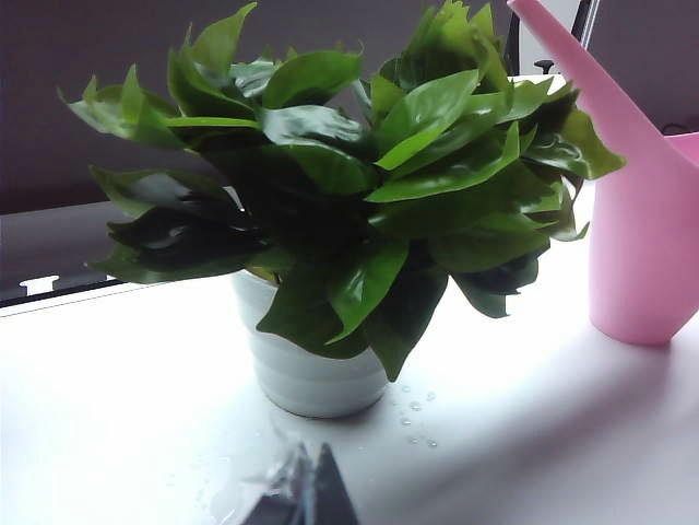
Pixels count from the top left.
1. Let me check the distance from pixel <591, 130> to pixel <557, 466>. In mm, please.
248
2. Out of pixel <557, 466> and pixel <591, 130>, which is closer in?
pixel <591, 130>
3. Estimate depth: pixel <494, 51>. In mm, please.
253
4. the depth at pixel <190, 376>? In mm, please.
423
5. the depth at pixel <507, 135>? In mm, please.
199
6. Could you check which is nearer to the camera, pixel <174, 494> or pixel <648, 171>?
pixel <174, 494>
